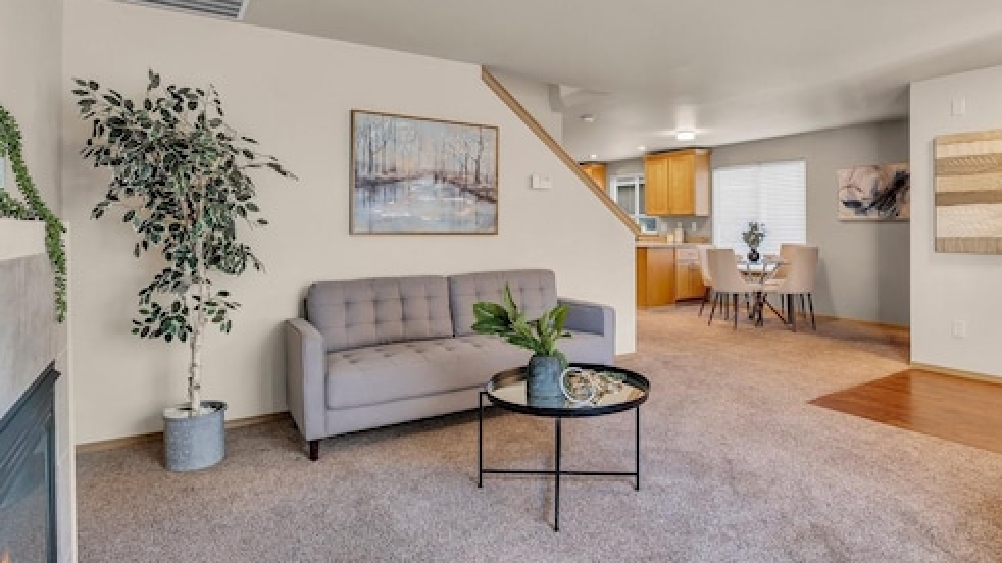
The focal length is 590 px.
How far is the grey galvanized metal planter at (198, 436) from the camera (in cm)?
271.3
